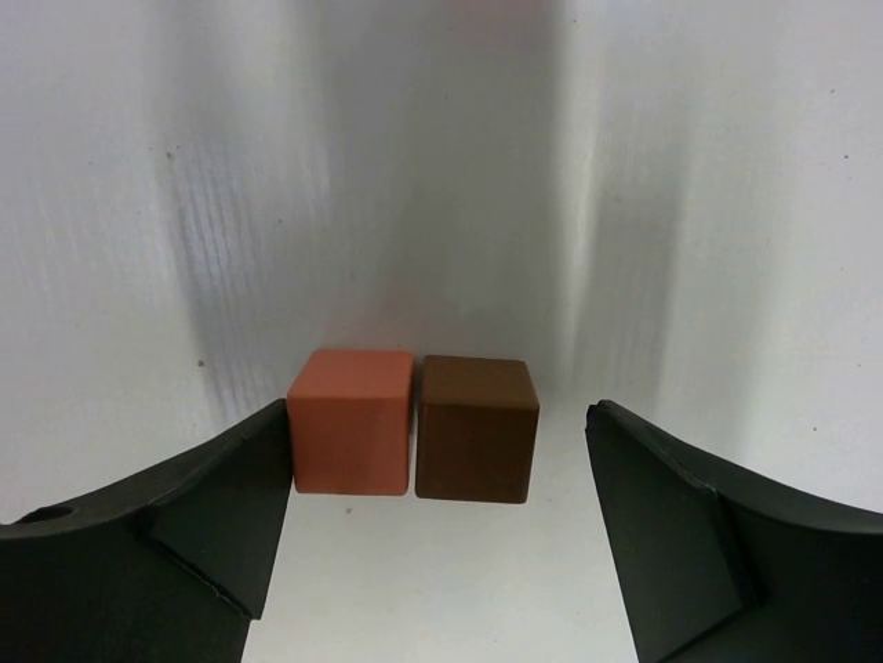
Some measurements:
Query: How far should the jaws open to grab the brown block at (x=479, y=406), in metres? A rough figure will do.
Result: It measures about 0.03 metres.
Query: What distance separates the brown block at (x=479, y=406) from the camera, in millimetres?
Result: About 132 millimetres from the camera.
